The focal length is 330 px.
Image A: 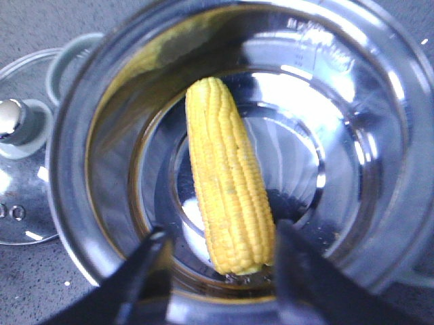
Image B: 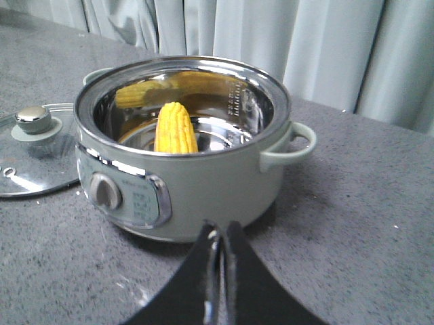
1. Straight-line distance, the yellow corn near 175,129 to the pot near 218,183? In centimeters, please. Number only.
11.6
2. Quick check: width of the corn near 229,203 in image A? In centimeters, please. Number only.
4.8
